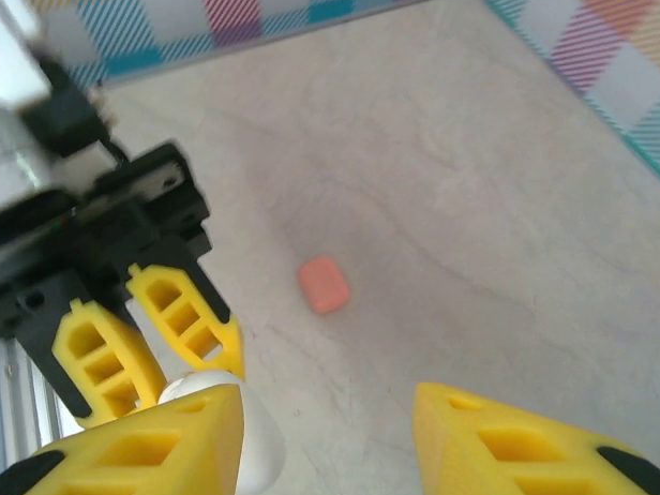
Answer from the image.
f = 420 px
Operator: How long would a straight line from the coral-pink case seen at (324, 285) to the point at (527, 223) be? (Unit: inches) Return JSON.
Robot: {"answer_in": 10.4}
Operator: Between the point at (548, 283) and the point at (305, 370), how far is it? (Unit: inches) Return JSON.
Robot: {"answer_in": 11.4}
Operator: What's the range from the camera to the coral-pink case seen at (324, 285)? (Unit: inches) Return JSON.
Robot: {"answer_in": 17.6}
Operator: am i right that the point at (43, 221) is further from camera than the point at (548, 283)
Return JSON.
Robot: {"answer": false}
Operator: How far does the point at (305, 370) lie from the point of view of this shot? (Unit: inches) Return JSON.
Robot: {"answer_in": 16.7}
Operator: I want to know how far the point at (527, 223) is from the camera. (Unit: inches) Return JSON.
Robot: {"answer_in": 20.3}
